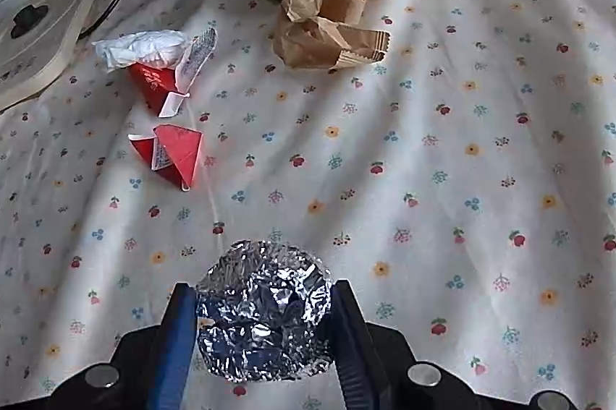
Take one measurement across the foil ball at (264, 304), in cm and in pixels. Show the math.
True size ≈ 3.9 cm
Edges: (264, 240), (264, 382)
Apparent size = 382 - 240 = 142 px
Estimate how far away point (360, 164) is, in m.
0.228
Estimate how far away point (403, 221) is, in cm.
20.3
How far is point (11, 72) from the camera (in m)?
0.397
